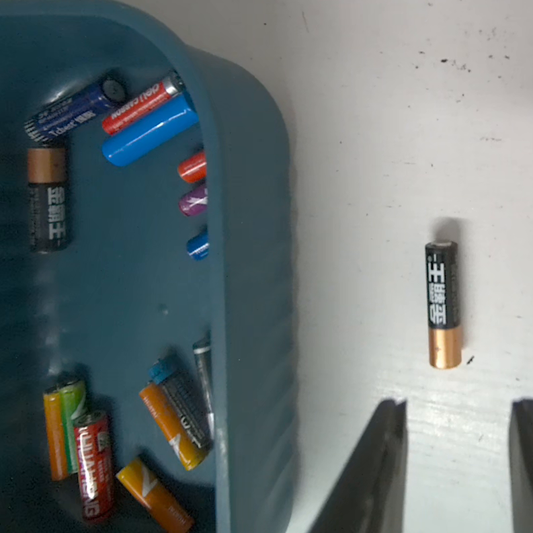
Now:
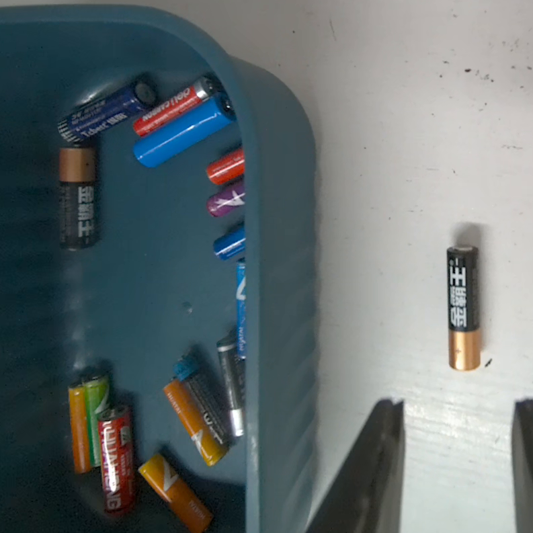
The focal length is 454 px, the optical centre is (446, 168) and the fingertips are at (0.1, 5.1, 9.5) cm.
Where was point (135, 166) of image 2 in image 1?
[105, 166]
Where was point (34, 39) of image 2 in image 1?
out of view
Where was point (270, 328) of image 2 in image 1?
[240, 329]
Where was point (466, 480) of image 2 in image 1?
[450, 480]
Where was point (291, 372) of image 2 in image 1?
[265, 374]
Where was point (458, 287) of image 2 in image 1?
[436, 283]
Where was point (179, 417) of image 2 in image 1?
[156, 421]
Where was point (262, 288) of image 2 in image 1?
[228, 289]
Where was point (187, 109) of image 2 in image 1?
[156, 105]
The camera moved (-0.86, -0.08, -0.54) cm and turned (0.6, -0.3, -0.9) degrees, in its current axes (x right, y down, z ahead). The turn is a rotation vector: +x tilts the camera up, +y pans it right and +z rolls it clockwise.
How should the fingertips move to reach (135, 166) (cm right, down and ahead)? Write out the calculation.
Same point in image 1: (105, 166)
Lens distortion: small
Corrected for the turn = (105, 166) rotated by (-0.6, 0.3, 0.9) degrees = (109, 165)
Disparity in x = 109 − 135 = -26 px
Pixels from centre = 109 − 446 = -337 px
Depth = (focal length × move right − pixels from centre × move ahead) / disparity = (454 × (-0.86) − (-337) × (-0.54)) / (-26) = (-390.44 − 181.98) / (-26) = -572.42 / (-26) = 22.0 cm
Right of the camera = (x − centre x) × depth / focal length = (135 − 446) × 22.0 / 454 = -15.1 cm
Down from the camera = (y − centre y) × depth / focal length = (166 − 168) × 22.0 / 454 = -0.1 cm
Offset = (right, down, depth) − fingertips = (-15.1, -0.1, 22.0) − (0.1, 5.1, 9.5) = (-15.2, -5.2, 12.5) cm
Between the fingers? no
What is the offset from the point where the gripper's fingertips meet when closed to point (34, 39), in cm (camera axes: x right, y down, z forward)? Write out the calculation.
Same point in image 1: out of view, so can't triangulate
Depth ≈ 17.5 cm
Right of the camera ≈ -16.0 cm
Down from the camera ≈ -4.7 cm
Offset = (right, down, depth) − fingertips = (-16.0, -4.7, 17.5) − (0.1, 5.1, 9.5) = (-16.1, -9.8, 8.0) cm
Between the fingers? no
